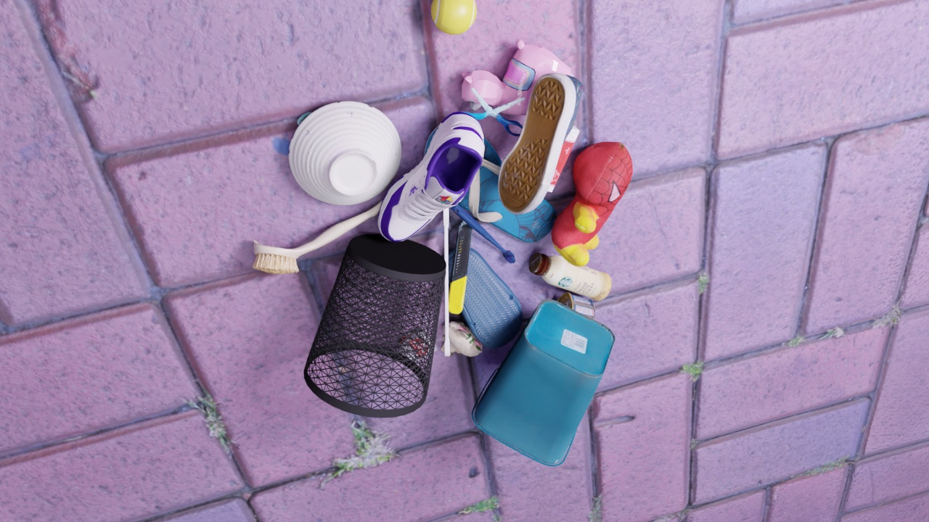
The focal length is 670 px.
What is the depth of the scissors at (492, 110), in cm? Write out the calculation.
Opposite edges: (469, 114), (521, 125)
Real size across the line of sight ≈ 8.2 cm
Size in pixels = √((521 - 469)² + (125 - 114)²) = 53 px
Distance = focal length × real size / size in pixels = 670 × 8.2 / 53 = 103.7 cm
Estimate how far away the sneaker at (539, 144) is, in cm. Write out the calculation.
Opposite edges: (561, 74), (514, 213)
Real size across the line of sight ≈ 22.6 cm
Size in pixels = √((561 - 514)² + (213 - 74)²) = 147 px
Distance = focal length × real size / size in pixels = 670 × 22.6 / 147 = 103.0 cm
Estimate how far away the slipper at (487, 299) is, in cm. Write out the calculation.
Opposite edges: (471, 249), (499, 347)
Real size across the line of sight ≈ 18.7 cm
Size in pixels = √((499 - 471)² + (347 - 249)²) = 102 px
Distance = focal length × real size / size in pixels = 670 × 18.7 / 102 = 122.8 cm
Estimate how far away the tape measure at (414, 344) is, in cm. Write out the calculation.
Opposite edges: (417, 327), (417, 362)
Real size across the line of sight ≈ 6.7 cm
Size in pixels = 362 - 327 = 35 px
Distance = focal length × real size / size in pixels = 670 × 6.7 / 35 = 128.3 cm
